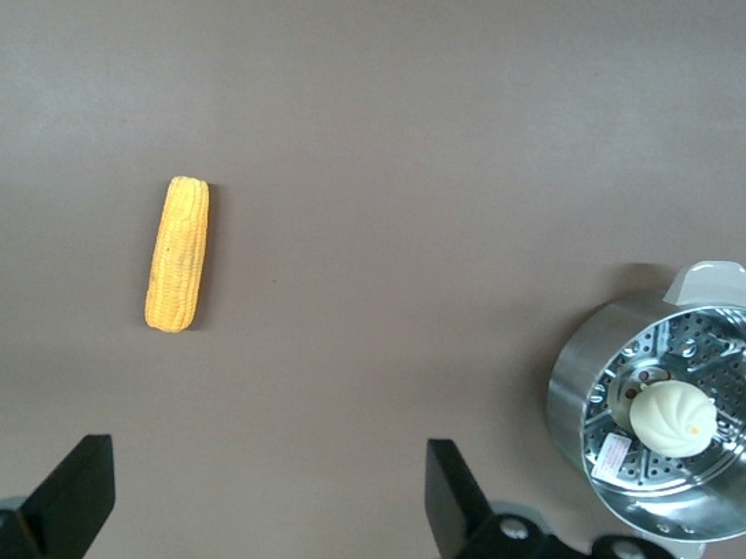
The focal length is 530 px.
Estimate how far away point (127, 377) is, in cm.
57.6
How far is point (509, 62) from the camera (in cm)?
52.9
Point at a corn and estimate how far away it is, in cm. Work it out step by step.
Pixel: (179, 249)
Edge pixels: (166, 331), (191, 178)
Apparent span = sqrt((191 - 166)^2 + (331 - 178)^2) = 155 px
Physical span ≈ 15.2 cm
Depth = focal length * physical span / apparent span = 530 * 15.2 / 155 = 52.0 cm
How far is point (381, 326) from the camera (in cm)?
56.7
